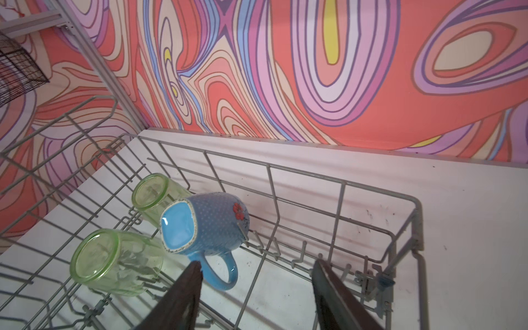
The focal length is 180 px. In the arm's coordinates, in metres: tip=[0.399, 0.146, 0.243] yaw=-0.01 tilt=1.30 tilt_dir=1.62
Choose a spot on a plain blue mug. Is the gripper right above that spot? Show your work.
Plain blue mug: pixel (204, 221)
Spot straight below the gripper: below the image
Offset right in the image ≈ -0.064 m
Offset up in the image ≈ 0.071 m
Image right, in the arm's axes = (cos(yaw), sin(yaw)) = (cos(-0.01), sin(-0.01)) = (1.000, -0.010)
Image up, in the arm's axes = (-sin(yaw), cos(yaw)) = (0.010, 1.000)
Move = offset right × image right + offset up × image up = -0.064 × (1.000, -0.010) + 0.071 × (0.010, 1.000) = (-0.063, 0.072) m
Goal = tip + move = (0.399, 0.146) + (-0.063, 0.072) = (0.336, 0.218) m
Distance to move = √((-0.063)² + 0.072²) = 0.096 m
Lined up (within 0.02 m)? 0.096 ≥ 0.02, so no
